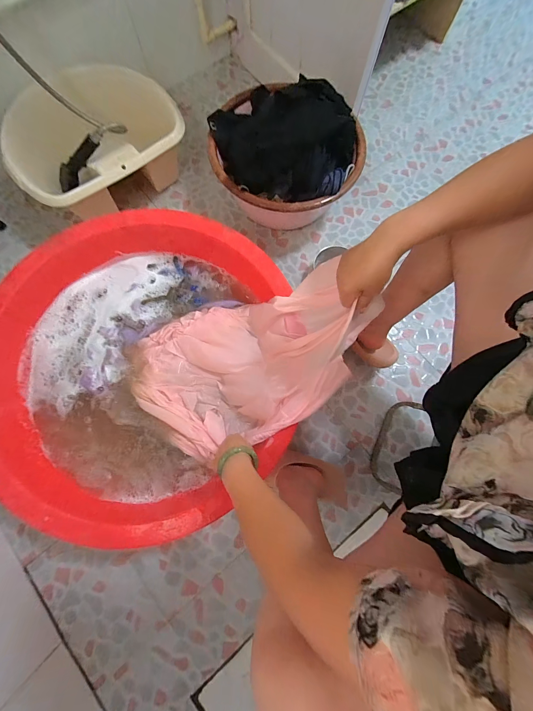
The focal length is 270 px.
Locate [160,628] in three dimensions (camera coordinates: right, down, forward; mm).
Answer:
(-229, 587, 586)

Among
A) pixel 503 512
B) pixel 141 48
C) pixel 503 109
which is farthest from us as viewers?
pixel 503 109

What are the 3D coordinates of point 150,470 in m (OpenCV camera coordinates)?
(-0.254, 0.251, 0.595)

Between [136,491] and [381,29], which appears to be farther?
[381,29]

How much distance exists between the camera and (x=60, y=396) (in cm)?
61.9

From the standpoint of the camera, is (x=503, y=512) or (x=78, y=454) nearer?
(x=503, y=512)

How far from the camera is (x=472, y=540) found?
175mm

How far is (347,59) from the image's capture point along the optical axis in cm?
88.8

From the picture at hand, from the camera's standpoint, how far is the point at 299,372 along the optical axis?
0.545m

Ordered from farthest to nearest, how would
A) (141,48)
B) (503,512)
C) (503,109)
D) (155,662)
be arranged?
1. (503,109)
2. (141,48)
3. (155,662)
4. (503,512)

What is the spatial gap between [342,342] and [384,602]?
33.5 centimetres

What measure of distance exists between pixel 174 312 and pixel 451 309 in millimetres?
765

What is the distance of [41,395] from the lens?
0.619 meters

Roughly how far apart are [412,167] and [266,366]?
33.90 inches

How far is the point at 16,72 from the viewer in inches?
27.23

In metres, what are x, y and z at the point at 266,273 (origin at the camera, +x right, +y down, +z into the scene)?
(0.000, -0.182, 0.603)

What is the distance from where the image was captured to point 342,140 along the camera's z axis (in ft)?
2.167

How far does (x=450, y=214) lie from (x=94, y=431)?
74.5 cm

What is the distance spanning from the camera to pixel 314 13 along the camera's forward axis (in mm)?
723

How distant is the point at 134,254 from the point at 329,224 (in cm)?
57.1

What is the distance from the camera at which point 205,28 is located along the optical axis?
0.841 metres

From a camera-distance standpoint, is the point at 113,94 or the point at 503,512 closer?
the point at 503,512

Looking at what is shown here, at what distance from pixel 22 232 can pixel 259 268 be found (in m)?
0.763
